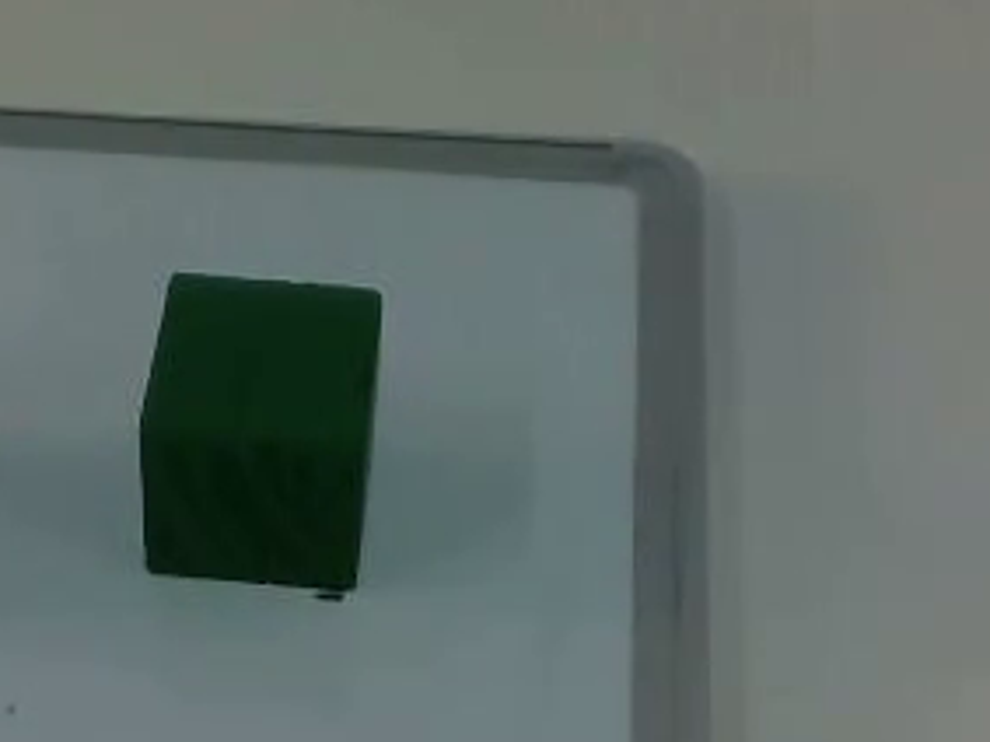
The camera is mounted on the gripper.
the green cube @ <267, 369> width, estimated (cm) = 4.8
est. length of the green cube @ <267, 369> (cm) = 6.7
